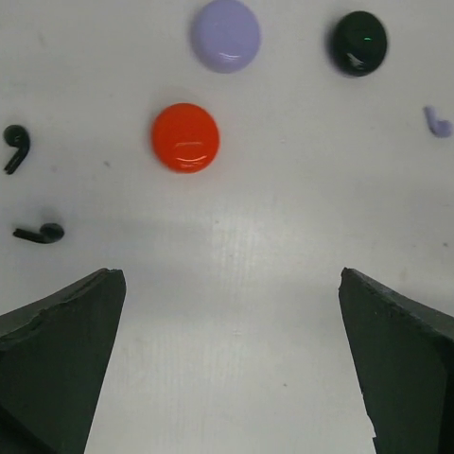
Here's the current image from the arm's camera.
How far ahead of your fingertips is the red round case seen at (185, 138), counting only the way the gripper faces? No need to be exact. Spell it out.
thirteen centimetres
How far in front of the tool tip does the lilac round case seen at (225, 35) sit along the gripper's axis, ignoring sideways offset? No need to be exact. Spell it out.
nineteen centimetres
is the lilac earbud seen at (438, 123) left of the jaws
Return a boolean.
false
does the gripper need to shift left to line up with the black round case seen at (358, 42)
Return a boolean.
false
What lateral offset separates the red round case seen at (185, 138) from the gripper's fingertips? No need to be exact. Spell it out.
left by three centimetres
How far forward until the jaws are level with the black round case seen at (358, 42)? No need to be exact. Spell it out.
twenty-two centimetres
